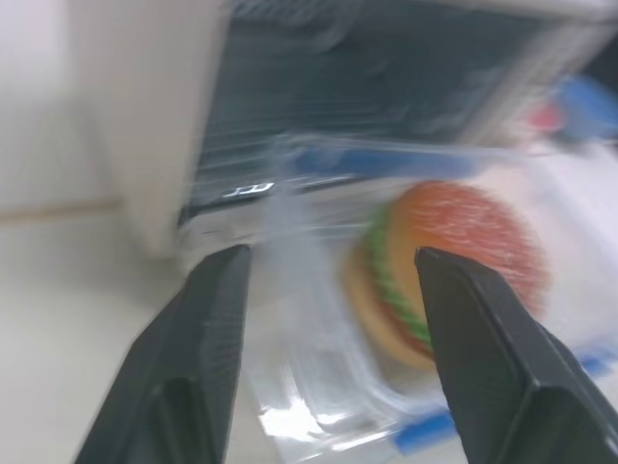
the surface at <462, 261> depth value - 8 centimeters
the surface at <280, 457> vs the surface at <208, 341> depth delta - 12 centimeters
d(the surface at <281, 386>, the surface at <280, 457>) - 3 centimeters
